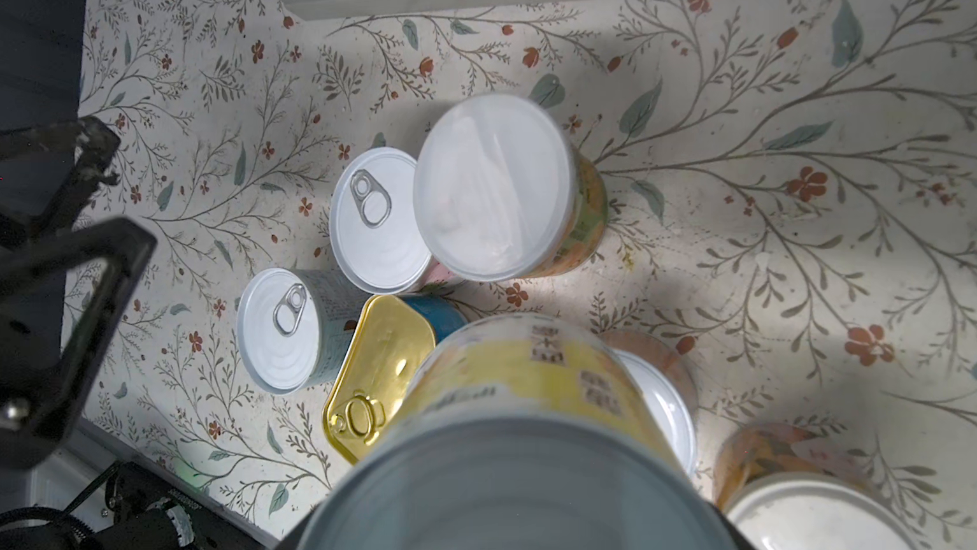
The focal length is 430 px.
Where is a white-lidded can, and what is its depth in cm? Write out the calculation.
Pixel: (299, 307)
Edges: (268, 392), (314, 270)
Size in pixels = √((314 - 268)² + (392 - 270)²) = 130 px
Physical size ≈ 7.9 cm
Distance = focal length · physical size / size in pixels = 430 · 7.9 / 130 = 26.1 cm
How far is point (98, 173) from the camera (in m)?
0.21
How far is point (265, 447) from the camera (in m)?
0.36
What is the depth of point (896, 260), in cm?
19.5
